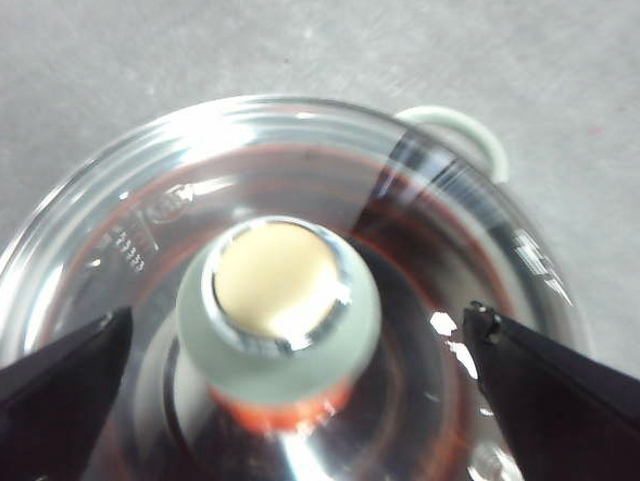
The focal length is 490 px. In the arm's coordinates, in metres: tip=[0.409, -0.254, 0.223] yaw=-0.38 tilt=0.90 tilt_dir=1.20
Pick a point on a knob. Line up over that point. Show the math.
Knob: pixel (278, 309)
Where the gripper would land: (300, 338)
Gap right in the picture ≈ -0.006 m
Gap up in the picture ≈ 0.008 m
Picture right, in the arm's axes = (cos(yaw), sin(yaw)) = (cos(-0.38), sin(-0.38)) = (0.929, -0.371)
Picture up, in the arm's axes = (-sin(yaw), cos(yaw)) = (0.371, 0.929)
Move = gap right * picture right + gap up * picture up = -0.006 * (0.929, -0.371) + 0.008 * (0.371, 0.929) = (-0.003, 0.010) m
New position = tip + move = (0.409, -0.254) + (-0.003, 0.010) = (0.406, -0.244) m
Length of the move = sqrt((-0.003)^2 + 0.010^2) = 0.010 m
Lined up before the move (within 0.02 m)? 0.010 < 0.02, so yes
